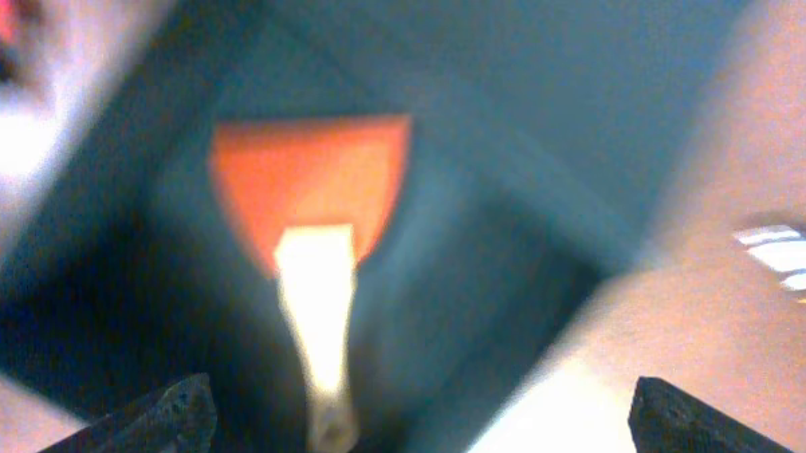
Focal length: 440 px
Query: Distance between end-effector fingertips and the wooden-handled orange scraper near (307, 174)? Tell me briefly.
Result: From the fingertips, the distance to the wooden-handled orange scraper near (307, 174) comes to 166 millimetres.
